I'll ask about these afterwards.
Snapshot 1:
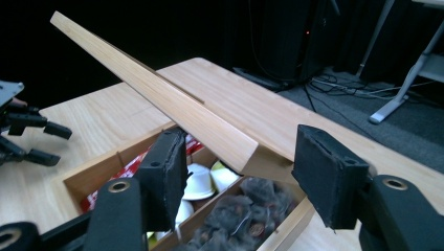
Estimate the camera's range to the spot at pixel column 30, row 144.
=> 41.6 cm, roughly.
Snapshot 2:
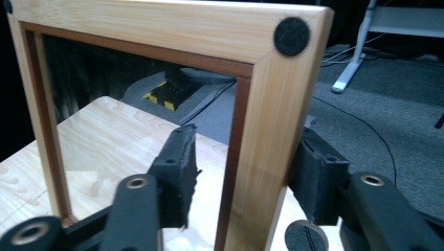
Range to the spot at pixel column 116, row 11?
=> Approximately 9.2 cm.
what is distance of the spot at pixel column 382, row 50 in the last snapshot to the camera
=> The camera is 164.2 cm from the spot at pixel column 382, row 50 in the last snapshot.
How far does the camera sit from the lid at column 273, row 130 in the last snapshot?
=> I'd estimate 7.4 cm.
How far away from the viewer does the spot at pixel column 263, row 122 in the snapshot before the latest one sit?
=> Close to 47.6 cm.
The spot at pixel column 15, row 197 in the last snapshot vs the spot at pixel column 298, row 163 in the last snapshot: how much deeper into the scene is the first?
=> The spot at pixel column 15, row 197 in the last snapshot is farther by 29.7 cm.
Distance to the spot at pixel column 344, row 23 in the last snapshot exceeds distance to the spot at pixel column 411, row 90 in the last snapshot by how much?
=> The spot at pixel column 344, row 23 in the last snapshot sits 33.6 cm further back.
